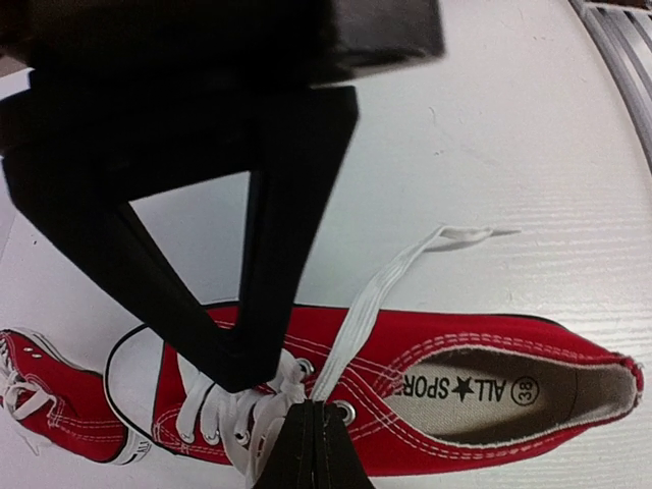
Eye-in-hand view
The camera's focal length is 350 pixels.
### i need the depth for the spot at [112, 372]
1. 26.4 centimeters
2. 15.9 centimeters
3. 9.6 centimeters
2. 15.9 centimeters

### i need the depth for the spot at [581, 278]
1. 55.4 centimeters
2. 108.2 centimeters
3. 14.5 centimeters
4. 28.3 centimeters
3. 14.5 centimeters

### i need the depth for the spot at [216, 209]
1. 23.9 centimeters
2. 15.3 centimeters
1. 23.9 centimeters

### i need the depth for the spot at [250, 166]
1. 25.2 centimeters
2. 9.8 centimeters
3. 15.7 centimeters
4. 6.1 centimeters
4. 6.1 centimeters

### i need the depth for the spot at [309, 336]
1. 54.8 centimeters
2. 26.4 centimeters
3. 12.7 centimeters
3. 12.7 centimeters

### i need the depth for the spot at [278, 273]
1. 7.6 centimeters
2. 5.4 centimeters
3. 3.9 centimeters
1. 7.6 centimeters

